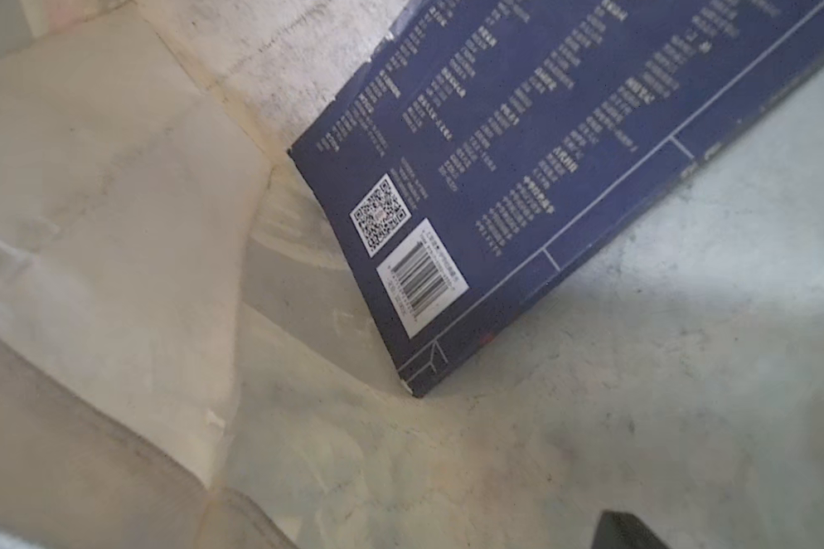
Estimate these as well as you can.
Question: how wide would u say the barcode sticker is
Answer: About 2.7 cm

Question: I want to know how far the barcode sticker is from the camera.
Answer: About 19.7 cm

